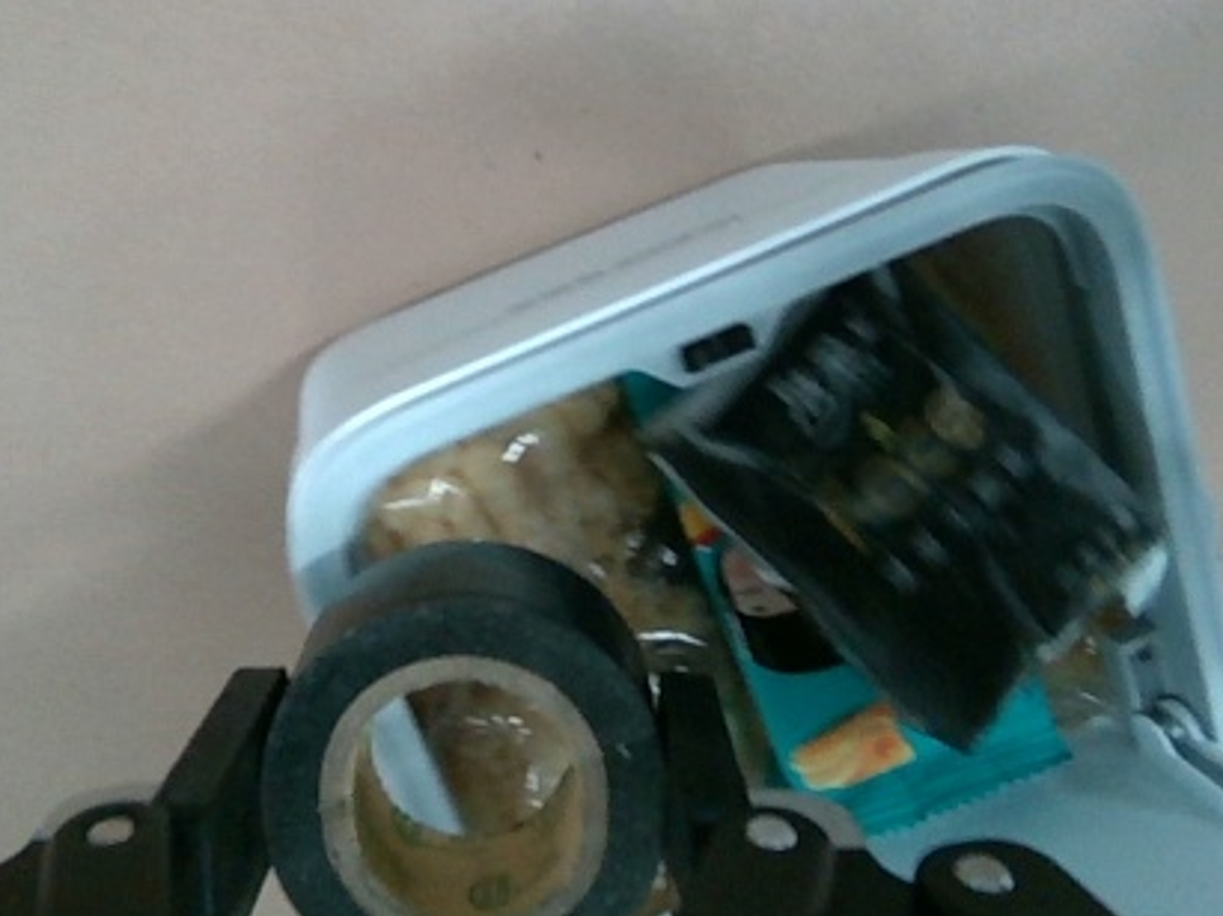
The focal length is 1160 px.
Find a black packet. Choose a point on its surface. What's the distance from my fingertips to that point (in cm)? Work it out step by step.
Where the fingertips would meet: at (469, 781), depth ≈ 16.4 cm
Black packet: at (920, 501), depth ≈ 19.2 cm
Ahead = object depth - fingertip depth = 19.2 - 16.4 = 2.8 cm
Right of the fingertips ≈ 7.4 cm
Down from the fingertips ≈ -3.6 cm
Straight-line distance = √(ahead² + right² + down²) = √(2.8² + 7.4² + (-3.6)²) = 8.7 cm
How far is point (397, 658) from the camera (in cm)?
13.8
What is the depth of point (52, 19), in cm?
26.1
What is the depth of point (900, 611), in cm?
19.2
